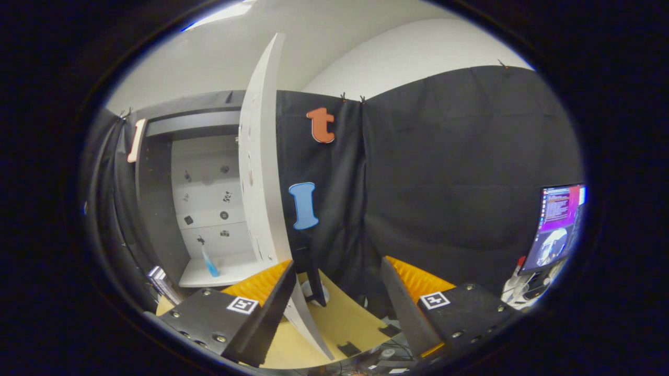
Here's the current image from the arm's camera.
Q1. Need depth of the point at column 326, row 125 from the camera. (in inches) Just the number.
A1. 42.1

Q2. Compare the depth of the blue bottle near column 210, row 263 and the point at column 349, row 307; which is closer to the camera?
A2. blue bottle near column 210, row 263

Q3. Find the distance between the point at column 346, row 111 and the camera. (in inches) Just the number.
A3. 43.2

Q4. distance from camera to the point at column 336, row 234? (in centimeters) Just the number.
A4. 118.2

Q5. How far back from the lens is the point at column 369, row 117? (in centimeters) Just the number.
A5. 105.9

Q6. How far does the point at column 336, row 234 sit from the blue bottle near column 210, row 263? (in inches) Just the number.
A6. 34.5

